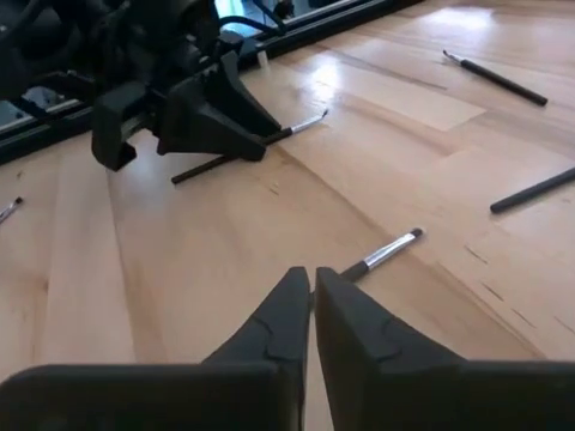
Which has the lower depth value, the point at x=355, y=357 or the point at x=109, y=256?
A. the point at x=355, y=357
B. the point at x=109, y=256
A
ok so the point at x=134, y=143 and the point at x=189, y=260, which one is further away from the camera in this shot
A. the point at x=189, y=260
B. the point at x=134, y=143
B
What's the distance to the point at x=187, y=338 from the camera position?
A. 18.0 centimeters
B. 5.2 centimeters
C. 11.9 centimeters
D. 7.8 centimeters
A
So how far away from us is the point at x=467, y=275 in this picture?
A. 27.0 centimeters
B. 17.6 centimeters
B
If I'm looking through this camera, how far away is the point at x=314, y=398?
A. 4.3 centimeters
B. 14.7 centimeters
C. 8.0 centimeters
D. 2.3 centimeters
B
